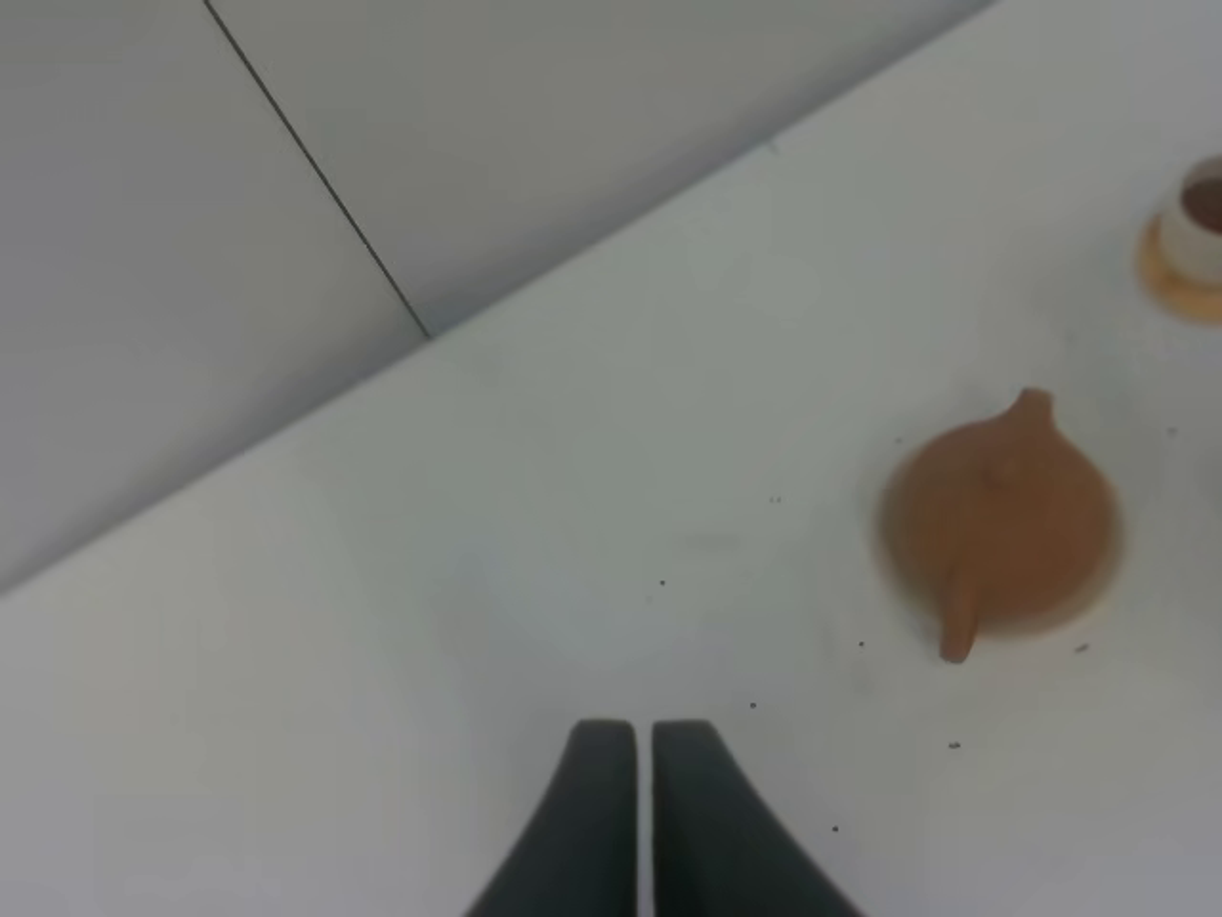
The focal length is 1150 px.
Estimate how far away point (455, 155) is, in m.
0.590
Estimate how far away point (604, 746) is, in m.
0.111
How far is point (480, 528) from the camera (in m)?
0.608
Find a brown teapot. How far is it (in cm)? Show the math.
Location: (1001, 520)
Endpoints: (903, 585), (1099, 471)
Apparent size = √((1099 − 903)² + (585 − 471)²) = 227 px
Real size ≈ 10.0 cm
Depth = focal length × real size ÷ apparent size = 1150 × 10.0 ÷ 227 = 50.7 cm
